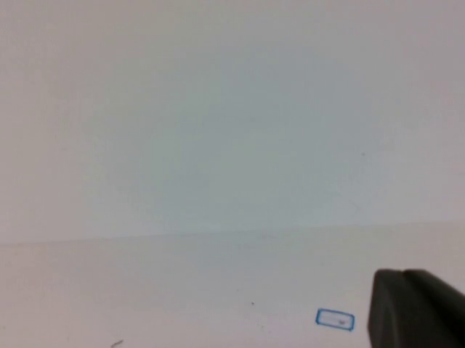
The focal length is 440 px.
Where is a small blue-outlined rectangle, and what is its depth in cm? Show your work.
Pixel: (334, 319)
Endpoints: (317, 315), (354, 323)
Size in the image = √((354 - 317)² + (323 - 315)²) = 38 px
Real size ≈ 3.8 cm
Depth = focal length · real size / size in the image = 440 · 3.8 / 38 = 44.0 cm
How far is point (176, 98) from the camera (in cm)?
51.6
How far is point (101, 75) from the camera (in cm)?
50.3
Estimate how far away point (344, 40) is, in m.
0.486
